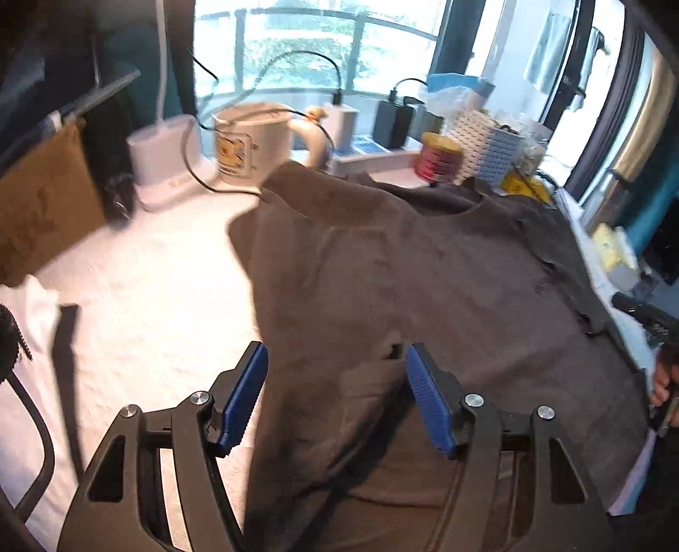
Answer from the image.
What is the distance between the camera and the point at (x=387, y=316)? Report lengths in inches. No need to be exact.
8
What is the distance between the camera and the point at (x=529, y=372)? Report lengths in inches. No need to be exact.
7
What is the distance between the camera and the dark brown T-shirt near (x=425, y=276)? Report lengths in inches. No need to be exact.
9
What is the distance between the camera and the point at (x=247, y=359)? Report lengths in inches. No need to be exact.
4
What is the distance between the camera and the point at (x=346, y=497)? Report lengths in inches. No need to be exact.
4
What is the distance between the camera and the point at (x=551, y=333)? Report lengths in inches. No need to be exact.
8
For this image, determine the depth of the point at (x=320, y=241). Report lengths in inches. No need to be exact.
9
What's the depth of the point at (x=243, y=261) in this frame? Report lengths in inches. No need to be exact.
8
